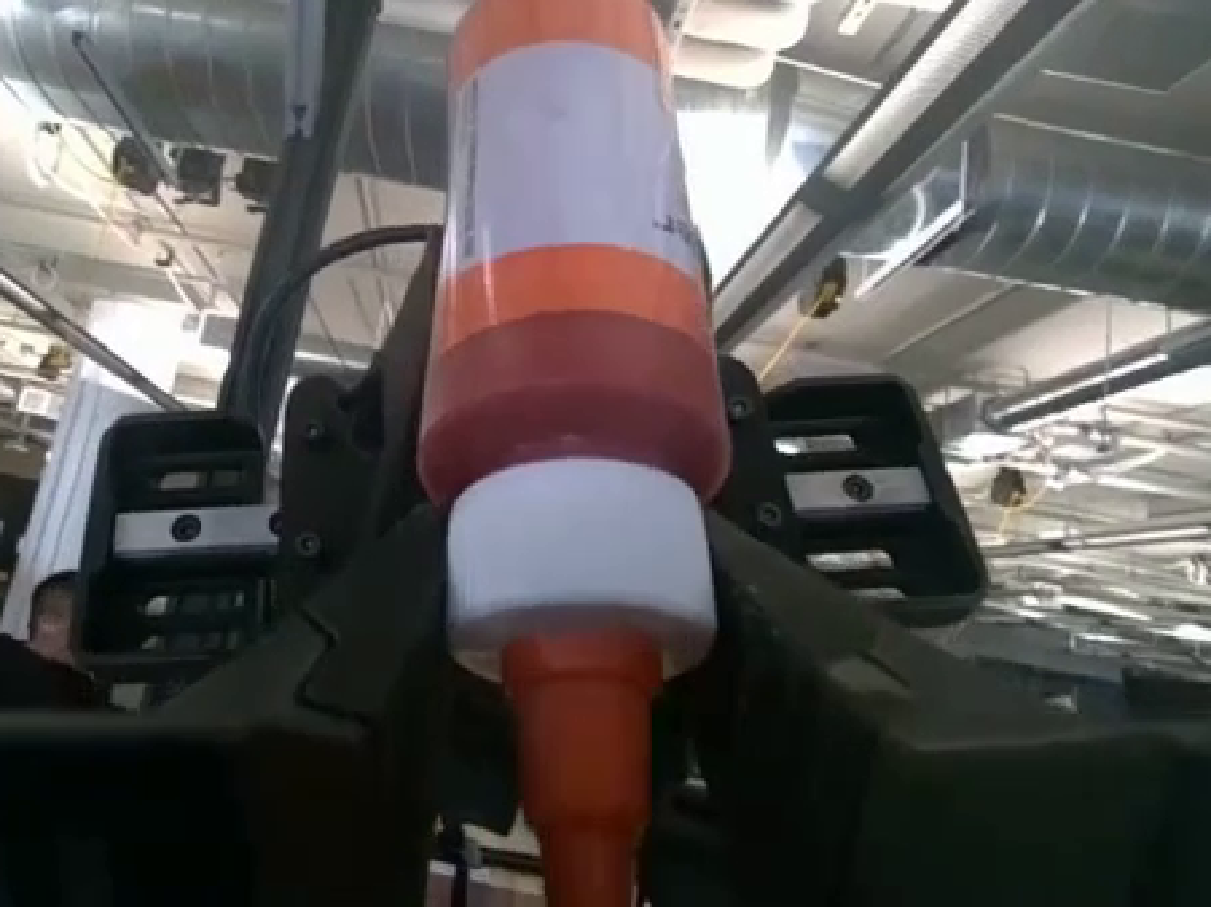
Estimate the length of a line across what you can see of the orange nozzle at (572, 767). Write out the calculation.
Real size ≈ 1.3 cm
Endpoints: (519, 767), (648, 767)
Apparent size = 648 - 519 = 129 px
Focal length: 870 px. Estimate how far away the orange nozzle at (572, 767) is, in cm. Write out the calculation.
Distance = focal length * real size / apparent size = 870 * 1.3 / 129 = 8.8 cm
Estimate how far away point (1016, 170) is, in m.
2.414
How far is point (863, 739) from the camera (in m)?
0.067
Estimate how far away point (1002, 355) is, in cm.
398.3
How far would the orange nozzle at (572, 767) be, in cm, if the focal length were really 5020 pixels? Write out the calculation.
Distance = focal length * real size / apparent size = 5020 * 1.3 / 129 = 50.6 cm
